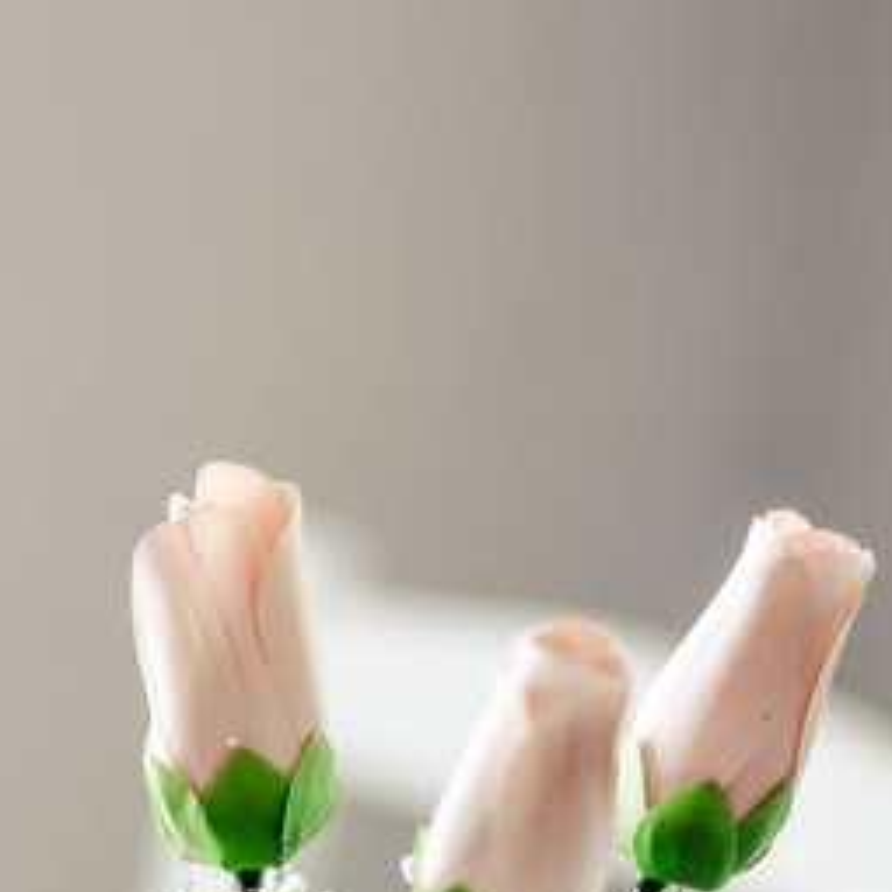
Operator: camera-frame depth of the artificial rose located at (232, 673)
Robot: 0.901 m
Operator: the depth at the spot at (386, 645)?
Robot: 1.499 m
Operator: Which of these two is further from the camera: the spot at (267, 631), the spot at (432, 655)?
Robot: the spot at (432, 655)
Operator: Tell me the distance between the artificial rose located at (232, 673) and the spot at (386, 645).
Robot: 0.600 m
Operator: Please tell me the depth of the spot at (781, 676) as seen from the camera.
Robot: 0.900 m
